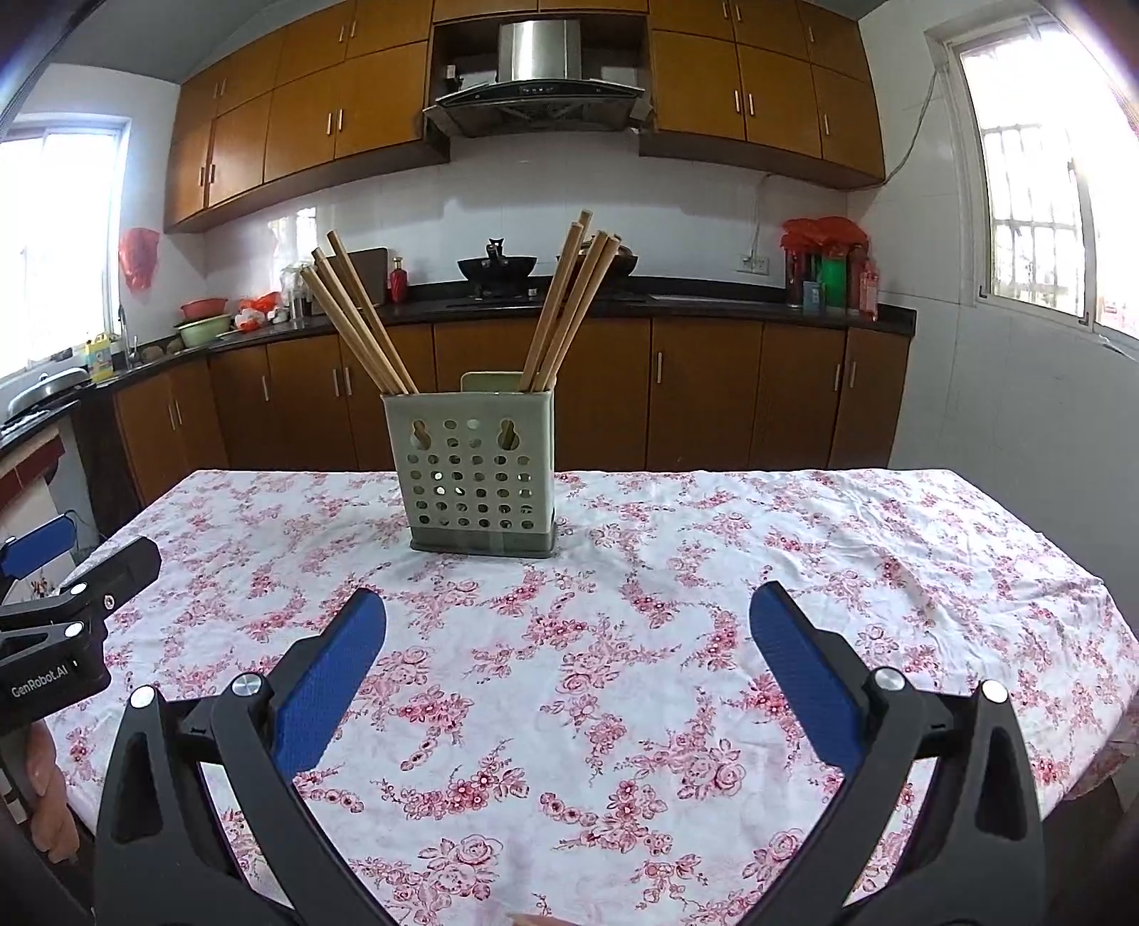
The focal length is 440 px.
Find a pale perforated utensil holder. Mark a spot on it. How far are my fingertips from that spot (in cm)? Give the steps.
Where the fingertips would meet: pixel (572, 584), depth ≈ 12.9 cm
Pale perforated utensil holder: pixel (472, 454), depth ≈ 33.3 cm
Forward = object depth - fingertip depth = 33.3 - 12.9 = 20.4 cm
Right of the fingertips ≈ -7.5 cm
Down from the fingertips ≈ -4.2 cm
Total distance = sqrt(forward^2 + right^2 + down^2) = sqrt(20.4^2 + (-7.5)^2 + (-4.2)^2) = 22.1 cm
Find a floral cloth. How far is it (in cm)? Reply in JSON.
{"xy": [575, 737], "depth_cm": 20.7}
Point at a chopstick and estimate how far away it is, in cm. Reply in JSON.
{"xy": [567, 261], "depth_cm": 24.3}
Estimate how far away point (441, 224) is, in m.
1.791
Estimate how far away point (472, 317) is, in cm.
143.0
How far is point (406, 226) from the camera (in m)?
1.788
